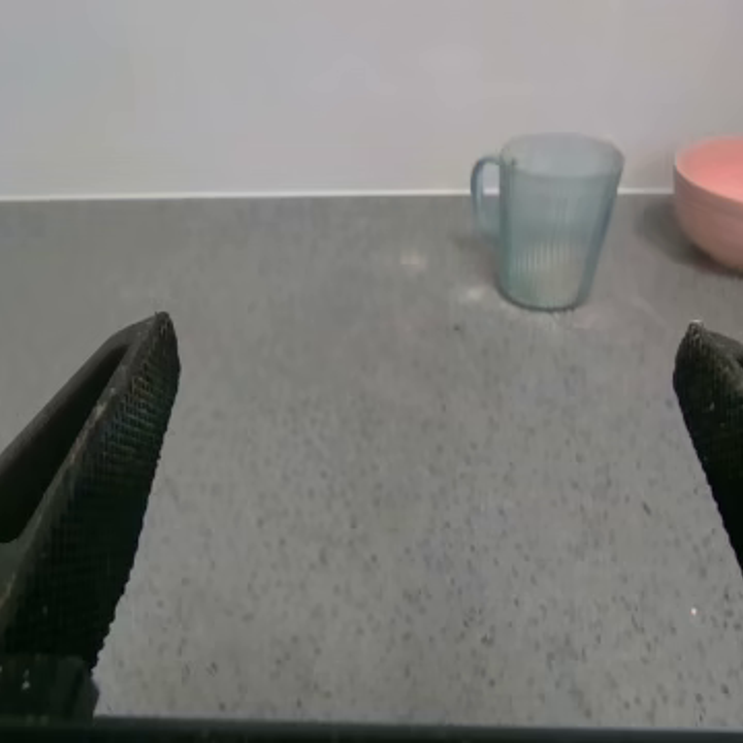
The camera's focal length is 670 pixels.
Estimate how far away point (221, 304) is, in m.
0.531
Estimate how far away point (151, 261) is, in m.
0.594
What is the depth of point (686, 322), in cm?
48.5
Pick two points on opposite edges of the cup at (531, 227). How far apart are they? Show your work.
True size: about 12.7 cm
Opposite edges: (512, 301), (556, 134)
Size in the image = sqrt((556 - 512)^2 + (301 - 134)^2) = 173 px
